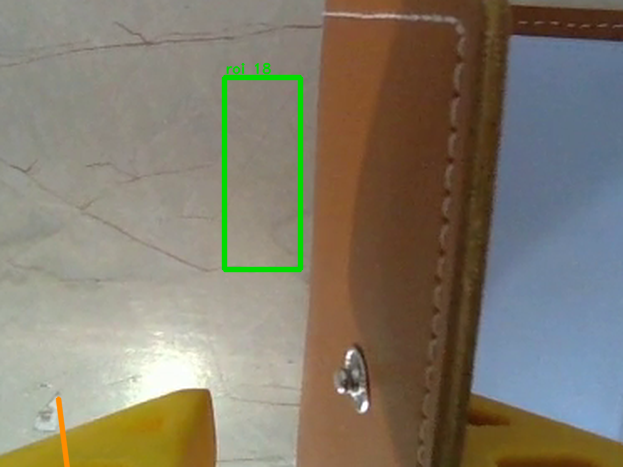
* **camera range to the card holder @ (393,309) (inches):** 3.2
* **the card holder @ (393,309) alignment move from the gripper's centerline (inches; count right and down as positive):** 0.4, -0.9
